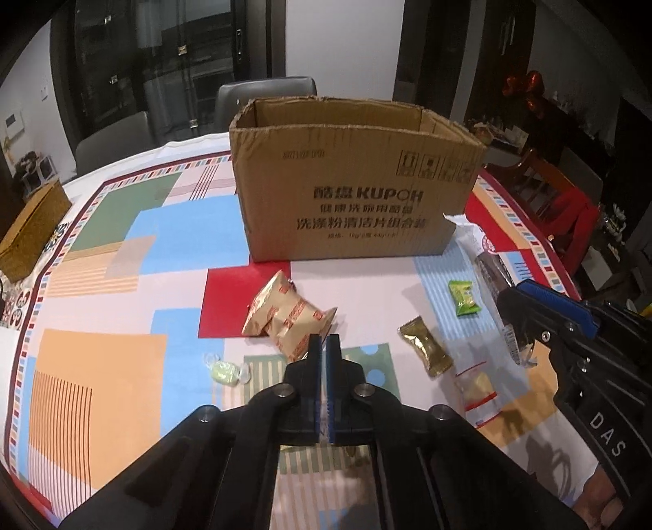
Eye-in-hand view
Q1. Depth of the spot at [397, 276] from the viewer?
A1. The spot at [397, 276] appears at a camera distance of 10.8 inches.

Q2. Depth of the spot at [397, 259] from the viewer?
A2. The spot at [397, 259] appears at a camera distance of 11.4 inches.

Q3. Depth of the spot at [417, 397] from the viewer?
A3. The spot at [417, 397] appears at a camera distance of 7.6 inches.

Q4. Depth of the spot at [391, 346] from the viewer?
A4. The spot at [391, 346] appears at a camera distance of 8.8 inches.

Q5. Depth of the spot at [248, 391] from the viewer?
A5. The spot at [248, 391] appears at a camera distance of 7.6 inches.

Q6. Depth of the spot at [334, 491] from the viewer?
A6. The spot at [334, 491] appears at a camera distance of 5.6 inches.

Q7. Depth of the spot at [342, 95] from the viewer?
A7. The camera sees the spot at [342, 95] at a depth of 43.3 inches.

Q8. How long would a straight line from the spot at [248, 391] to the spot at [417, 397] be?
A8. The segment joining the spot at [248, 391] and the spot at [417, 397] has a length of 5.8 inches.

